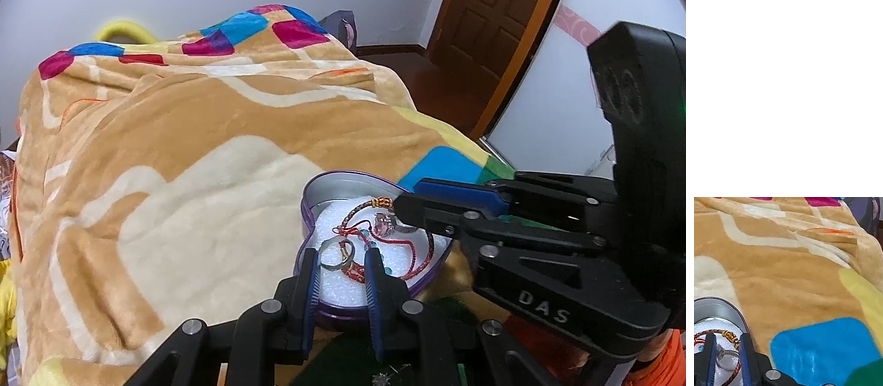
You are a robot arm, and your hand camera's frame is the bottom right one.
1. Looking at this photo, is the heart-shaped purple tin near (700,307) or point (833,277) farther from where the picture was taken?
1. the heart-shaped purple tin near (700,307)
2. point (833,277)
2
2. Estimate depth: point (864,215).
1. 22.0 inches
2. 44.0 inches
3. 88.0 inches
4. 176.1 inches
2
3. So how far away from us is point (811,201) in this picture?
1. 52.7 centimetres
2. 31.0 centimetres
1
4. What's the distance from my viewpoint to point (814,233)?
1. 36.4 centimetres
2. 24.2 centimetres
1
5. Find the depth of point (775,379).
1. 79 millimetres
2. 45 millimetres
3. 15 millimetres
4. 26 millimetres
1
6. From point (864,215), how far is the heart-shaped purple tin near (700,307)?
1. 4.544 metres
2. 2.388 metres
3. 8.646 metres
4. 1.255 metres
4
